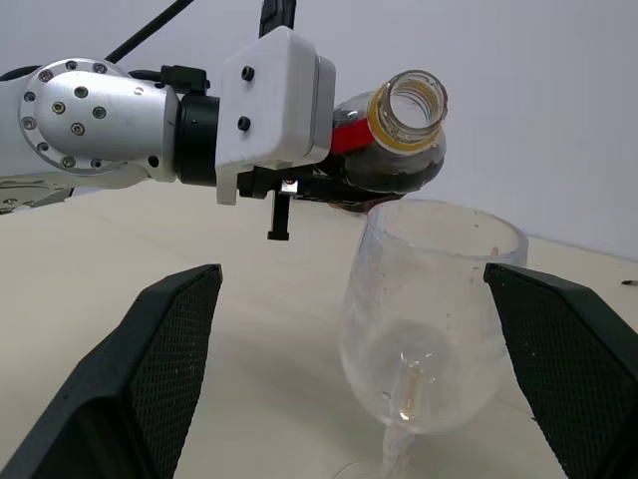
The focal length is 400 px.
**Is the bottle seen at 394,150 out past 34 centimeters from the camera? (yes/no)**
No

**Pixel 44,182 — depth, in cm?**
Roughly 19.8 centimeters.

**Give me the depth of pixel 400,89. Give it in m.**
I'd estimate 0.161 meters.

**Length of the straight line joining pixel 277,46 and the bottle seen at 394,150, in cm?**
Estimated: 6.5 centimeters.

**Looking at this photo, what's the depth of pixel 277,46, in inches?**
5.7 inches from the camera.

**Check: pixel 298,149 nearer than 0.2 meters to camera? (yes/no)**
Yes

